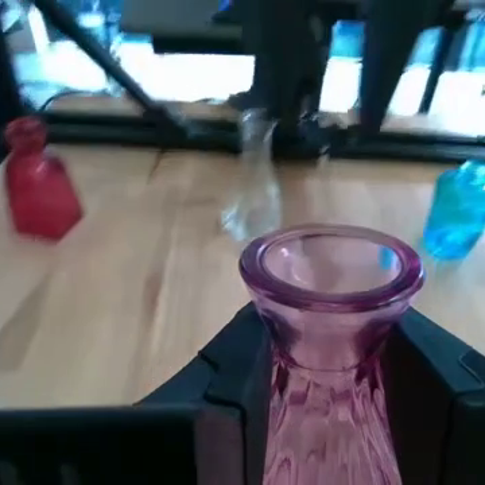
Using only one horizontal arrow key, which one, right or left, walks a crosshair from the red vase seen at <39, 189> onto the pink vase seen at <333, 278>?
right

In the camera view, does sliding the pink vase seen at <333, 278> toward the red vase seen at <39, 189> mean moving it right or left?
left

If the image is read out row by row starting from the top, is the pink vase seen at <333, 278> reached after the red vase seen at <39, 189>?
yes

